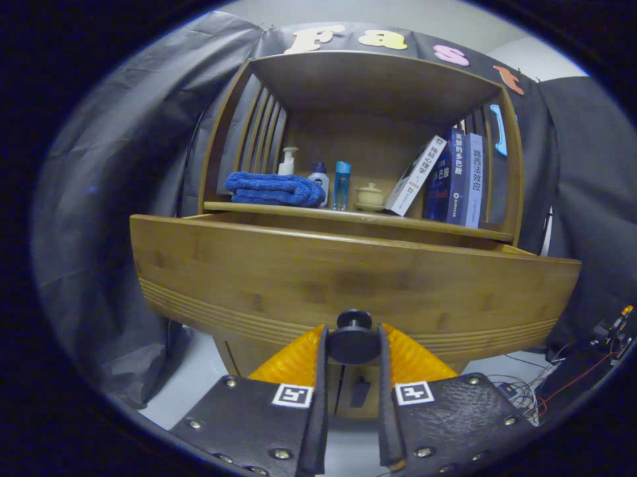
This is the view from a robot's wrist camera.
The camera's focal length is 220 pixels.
So how far away from us is the spot at pixel (269,109) in this picture (inches)?

around 18.4 in

So how far away from us is the drawer knob located at (353,338) in this picture (inches)?

around 4.8 in

Seen from the camera, which is farther off, the spot at pixel (459,160) or the spot at pixel (308,92)?

the spot at pixel (308,92)

